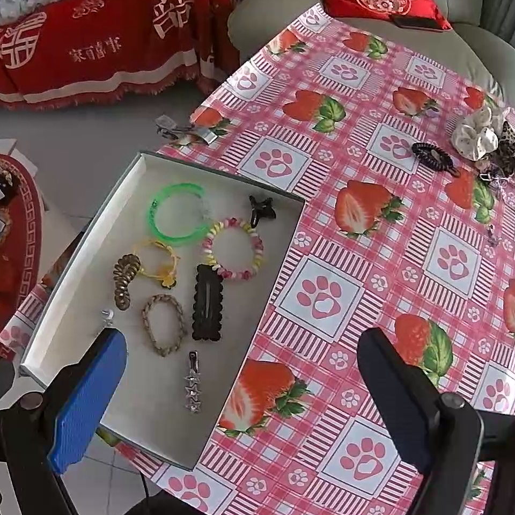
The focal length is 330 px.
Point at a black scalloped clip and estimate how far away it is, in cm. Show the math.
Position in the image: (208, 281)
Endpoints: (206, 339), (209, 266)
Span in the image = √((209 - 206)² + (339 - 266)²) = 73 px
Actual span ≈ 7.6 cm
Depth = focal length · actual span / span in the image = 330 · 7.6 / 73 = 34.4 cm
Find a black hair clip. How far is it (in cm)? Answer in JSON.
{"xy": [435, 158], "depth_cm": 39.3}
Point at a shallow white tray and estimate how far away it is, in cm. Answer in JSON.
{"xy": [146, 412], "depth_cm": 28.8}
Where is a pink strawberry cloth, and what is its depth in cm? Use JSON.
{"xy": [322, 117], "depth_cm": 43.8}
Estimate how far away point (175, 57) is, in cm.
96.0
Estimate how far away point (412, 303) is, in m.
0.32
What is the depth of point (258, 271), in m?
0.34
